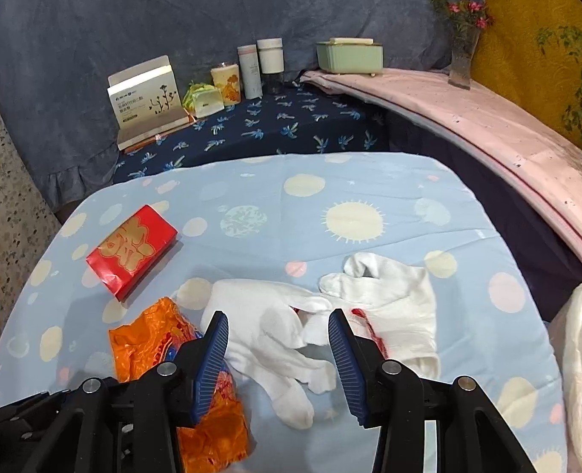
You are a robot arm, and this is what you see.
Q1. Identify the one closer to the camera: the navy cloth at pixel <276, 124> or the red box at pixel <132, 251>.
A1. I'd say the red box.

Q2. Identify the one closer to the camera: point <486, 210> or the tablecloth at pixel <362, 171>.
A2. I'd say the tablecloth at pixel <362, 171>.

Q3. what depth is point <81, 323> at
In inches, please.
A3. 7.9 inches, roughly.

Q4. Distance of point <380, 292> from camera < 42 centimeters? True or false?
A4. True.

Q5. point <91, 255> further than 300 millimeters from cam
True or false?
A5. False.

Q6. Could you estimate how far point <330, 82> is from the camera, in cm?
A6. It's roughly 69.4 centimeters from the lens.

